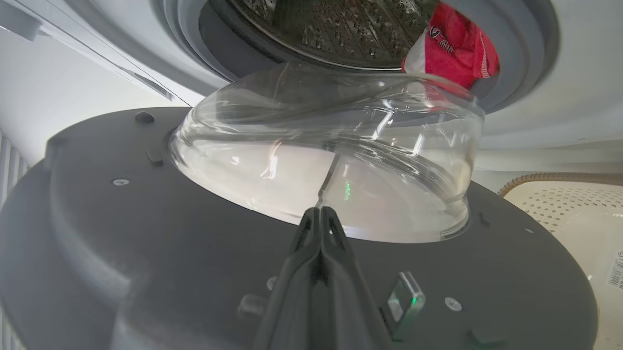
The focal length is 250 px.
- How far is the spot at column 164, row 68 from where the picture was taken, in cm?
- The z-distance from the camera to the spot at column 164, row 68 is 28.2 cm.
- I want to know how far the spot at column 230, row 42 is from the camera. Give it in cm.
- The spot at column 230, row 42 lies at roughly 26.3 cm from the camera.
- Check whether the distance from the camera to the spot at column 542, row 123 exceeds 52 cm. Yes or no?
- no
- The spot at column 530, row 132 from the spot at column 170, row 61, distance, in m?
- distance from the spot at column 530, row 132 to the spot at column 170, row 61 is roughly 0.418 m
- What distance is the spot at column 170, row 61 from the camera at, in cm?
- The spot at column 170, row 61 lies at roughly 27.4 cm from the camera.
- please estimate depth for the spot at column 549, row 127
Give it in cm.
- The depth of the spot at column 549, row 127 is 25.7 cm.
